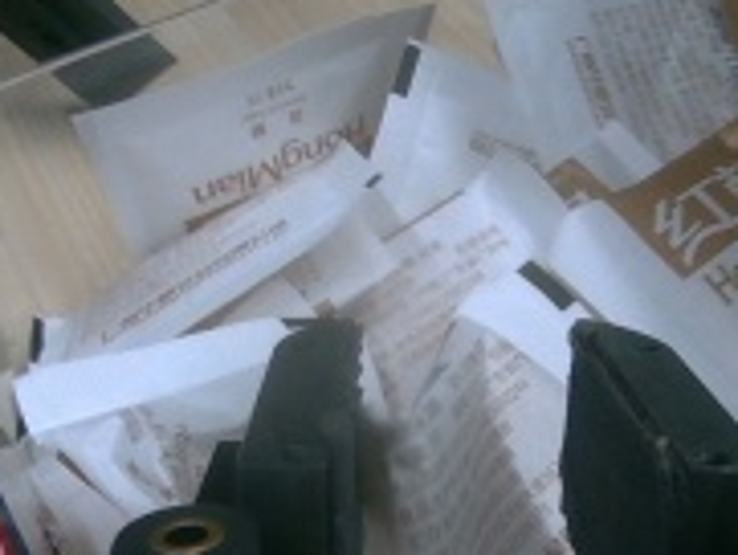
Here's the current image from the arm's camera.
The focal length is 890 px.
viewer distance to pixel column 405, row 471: 113 millimeters.
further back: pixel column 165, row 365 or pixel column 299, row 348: Pixel column 165, row 365.
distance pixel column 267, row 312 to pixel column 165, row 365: 22 millimeters.
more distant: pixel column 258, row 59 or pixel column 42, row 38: Pixel column 42, row 38.
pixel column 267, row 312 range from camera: 136 millimeters.
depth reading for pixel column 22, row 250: 155 millimeters.
